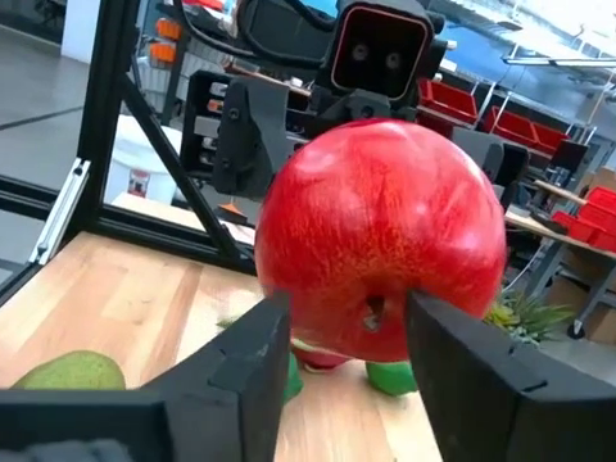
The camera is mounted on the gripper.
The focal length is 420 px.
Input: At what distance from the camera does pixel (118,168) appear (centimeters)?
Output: Measured from the camera, pixel (118,168) is 207.5 centimeters away.
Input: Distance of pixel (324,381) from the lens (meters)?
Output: The distance between the lens and pixel (324,381) is 0.482 meters.
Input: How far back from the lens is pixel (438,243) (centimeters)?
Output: The depth of pixel (438,243) is 10.9 centimeters.
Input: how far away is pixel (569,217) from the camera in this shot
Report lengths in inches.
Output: Pixel (569,217) is at a depth of 103.1 inches.
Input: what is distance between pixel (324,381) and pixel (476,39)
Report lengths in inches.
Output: From pixel (324,381) to pixel (476,39) it is 197.3 inches.
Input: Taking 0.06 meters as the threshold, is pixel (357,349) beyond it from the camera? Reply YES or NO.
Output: YES
